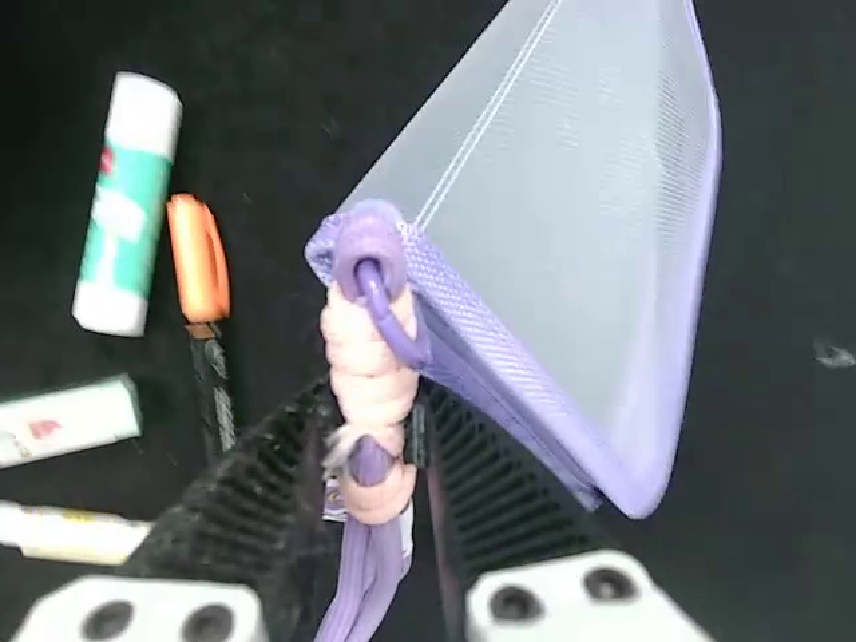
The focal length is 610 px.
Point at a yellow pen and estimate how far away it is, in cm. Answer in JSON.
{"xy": [60, 531], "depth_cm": 21.9}
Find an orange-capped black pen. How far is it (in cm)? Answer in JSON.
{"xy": [202, 261], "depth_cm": 22.5}
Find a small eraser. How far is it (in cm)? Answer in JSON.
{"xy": [67, 421], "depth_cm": 21.0}
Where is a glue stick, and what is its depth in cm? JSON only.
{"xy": [127, 201], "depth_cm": 20.6}
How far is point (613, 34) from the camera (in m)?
0.271
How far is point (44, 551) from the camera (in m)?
0.220
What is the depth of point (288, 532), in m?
0.088
